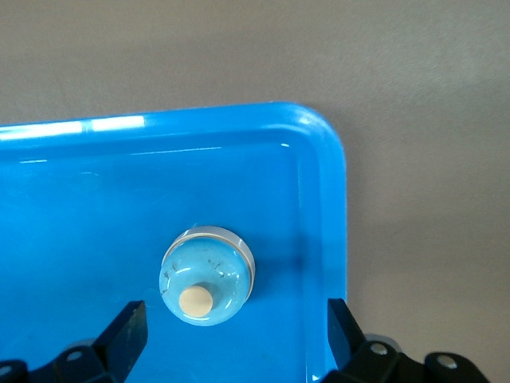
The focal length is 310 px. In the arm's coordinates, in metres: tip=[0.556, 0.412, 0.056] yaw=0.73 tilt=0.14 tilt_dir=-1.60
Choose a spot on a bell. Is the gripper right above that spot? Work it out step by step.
Bell: at (209, 274)
Going straight down, the gripper lands at: (243, 280)
Gap right in the image ≈ -0.020 m
Gap up in the image ≈ 0.008 m
Image right, in the arm's axes = (cos(yaw), sin(yaw)) = (cos(0.73), sin(0.73)) = (0.745, 0.667)
Image up, in the arm's axes = (-sin(yaw), cos(yaw)) = (-0.667, 0.745)
Move = gap right · image right + gap up · image up = -0.020 · (0.745, 0.667) + 0.008 · (-0.667, 0.745) = (-0.020, -0.007) m
Goal = tip + move = (0.556, 0.412) + (-0.020, -0.007) = (0.536, 0.405) m
Length of the move = √((-0.020)² + (-0.007)²) = 0.021 m
Lined up (within 0.02 m)? 0.021 ≥ 0.02, so no
